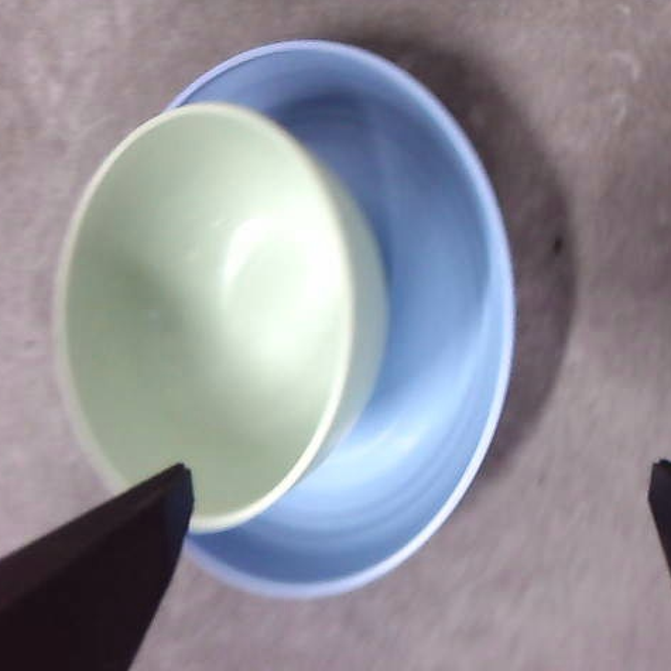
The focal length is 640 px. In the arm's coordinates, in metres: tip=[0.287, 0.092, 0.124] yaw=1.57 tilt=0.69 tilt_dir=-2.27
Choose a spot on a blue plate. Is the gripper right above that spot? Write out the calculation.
Blue plate: pixel (397, 476)
Spot straight below the gripper: (584, 435)
Offset right in the picture ≈ -0.068 m
Offset up in the picture ≈ -0.020 m
Picture right, in the arm's axes = (cos(yaw), sin(yaw)) = (cos(1.57), sin(1.57)) = (0.001, 1.000)
Picture up, in the arm's axes = (-sin(yaw), cos(yaw)) = (-1.000, 0.001)
Move = offset right * picture right + offset up * picture up = -0.068 * (0.001, 1.000) + (-0.020) * (-1.000, 0.001) = (0.020, -0.068) m
Goal = tip + move = (0.287, 0.092) + (0.020, -0.068) = (0.307, 0.024) m
Length of the move = sqrt(0.020^2 + (-0.068)^2) = 0.071 m
Lined up (within 0.02 m)? 0.071 >= 0.02, so no
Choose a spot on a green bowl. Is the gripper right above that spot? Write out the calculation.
Green bowl: pixel (221, 307)
Spot straight below the gripper: (584, 435)
Offset right in the picture ≈ -0.154 m
Offset up in the picture ≈ 0.045 m
Picture right, in the arm's axes = (cos(yaw), sin(yaw)) = (cos(1.57), sin(1.57)) = (0.001, 1.000)
Picture up, in the arm's axes = (-sin(yaw), cos(yaw)) = (-1.000, 0.001)
Move = offset right * picture right + offset up * picture up = -0.154 * (0.001, 1.000) + 0.045 * (-1.000, 0.001) = (-0.045, -0.154) m
Goal = tip + move = (0.287, 0.092) + (-0.045, -0.154) = (0.242, -0.062) m
Length of the move = sqrt((-0.045)^2 + (-0.154)^2) = 0.160 m
Lined up (within 0.02 m)? 0.160 >= 0.02, so no
